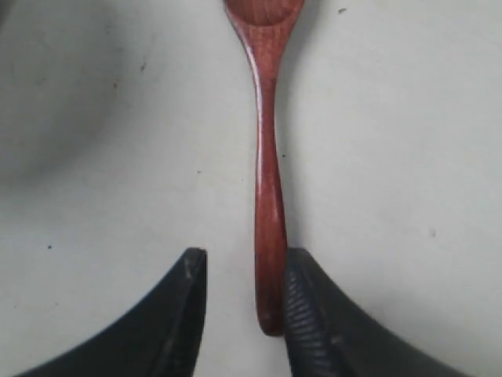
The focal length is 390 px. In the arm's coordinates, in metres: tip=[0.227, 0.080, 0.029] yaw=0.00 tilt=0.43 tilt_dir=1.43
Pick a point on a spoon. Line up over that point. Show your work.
Spoon: at (263, 23)
Where the gripper would land: (240, 254)
Offset right in the image ≈ 0.008 m
Offset up in the image ≈ 0.099 m
Image right, in the arm's axes = (cos(yaw), sin(yaw)) = (cos(0.00), sin(0.00)) = (1.000, 0.000)
Image up, in the arm's axes = (-sin(yaw), cos(yaw)) = (0.000, 1.000)
Move = offset right × image right + offset up × image up = 0.008 × (1.000, 0.000) + 0.099 × (0.000, 1.000) = (0.008, 0.099) m
Goal = tip + move = (0.227, 0.080) + (0.008, 0.099) = (0.235, 0.179) m
Length of the move = √(0.008² + 0.099²) = 0.099 m
Lined up to begin with (within 0.02 m)? 0.099 ≥ 0.02, so no
